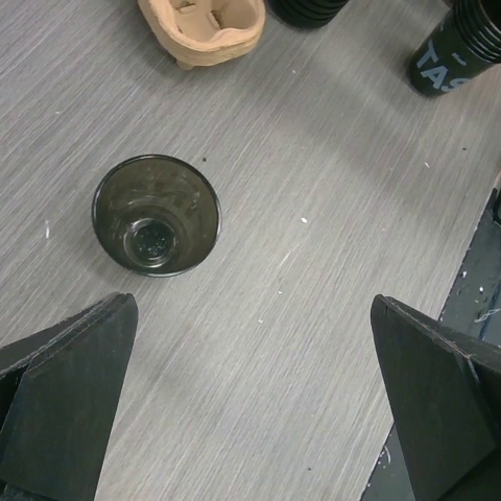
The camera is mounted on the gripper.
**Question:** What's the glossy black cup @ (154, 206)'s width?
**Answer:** 0.087 m

